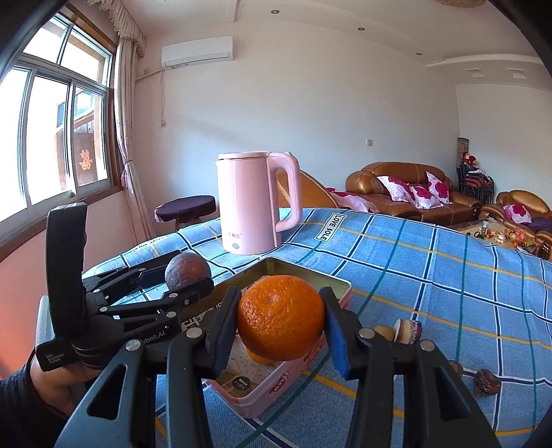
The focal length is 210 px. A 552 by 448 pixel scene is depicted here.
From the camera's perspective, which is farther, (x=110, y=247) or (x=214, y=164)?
(x=214, y=164)

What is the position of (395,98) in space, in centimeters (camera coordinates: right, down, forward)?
(172.1, -204.6, 227.6)

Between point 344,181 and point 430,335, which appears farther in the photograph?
point 344,181

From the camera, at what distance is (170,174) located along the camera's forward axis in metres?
2.05

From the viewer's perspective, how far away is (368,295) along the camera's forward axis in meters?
0.30

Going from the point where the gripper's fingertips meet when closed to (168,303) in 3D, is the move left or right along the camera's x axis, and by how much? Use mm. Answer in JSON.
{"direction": "left", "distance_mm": 86}

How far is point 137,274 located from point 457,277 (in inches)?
18.74

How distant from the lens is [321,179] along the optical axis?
8.170 feet

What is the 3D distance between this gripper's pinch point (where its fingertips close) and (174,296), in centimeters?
8.9

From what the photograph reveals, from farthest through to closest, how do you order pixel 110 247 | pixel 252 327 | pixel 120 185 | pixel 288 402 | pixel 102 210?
pixel 120 185 > pixel 110 247 > pixel 102 210 > pixel 288 402 > pixel 252 327

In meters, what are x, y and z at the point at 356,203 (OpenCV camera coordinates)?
(0.569, -0.244, 1.463)

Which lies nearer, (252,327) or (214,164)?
(252,327)

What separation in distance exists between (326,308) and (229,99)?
2.44 meters

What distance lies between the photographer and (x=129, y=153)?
1549 mm

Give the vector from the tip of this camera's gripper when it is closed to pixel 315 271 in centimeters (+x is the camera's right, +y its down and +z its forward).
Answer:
(5.1, 1.3, 16.5)

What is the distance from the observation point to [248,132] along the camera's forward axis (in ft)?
6.92

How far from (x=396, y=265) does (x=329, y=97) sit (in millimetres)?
2543

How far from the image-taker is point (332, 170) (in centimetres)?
248.1

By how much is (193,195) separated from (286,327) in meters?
2.38

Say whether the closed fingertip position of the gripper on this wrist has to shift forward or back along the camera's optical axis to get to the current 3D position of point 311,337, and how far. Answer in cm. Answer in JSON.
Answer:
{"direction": "back", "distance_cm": 4.0}

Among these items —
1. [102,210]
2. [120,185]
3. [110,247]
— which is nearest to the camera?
[102,210]

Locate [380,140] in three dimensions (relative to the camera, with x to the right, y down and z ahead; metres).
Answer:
(1.414, -1.341, 2.470)

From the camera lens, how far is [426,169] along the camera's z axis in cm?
250.0

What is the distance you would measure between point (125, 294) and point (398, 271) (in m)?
0.41

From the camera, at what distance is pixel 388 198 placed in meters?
2.06

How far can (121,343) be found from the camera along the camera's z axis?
9.1 centimetres

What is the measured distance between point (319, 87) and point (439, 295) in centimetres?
263.9
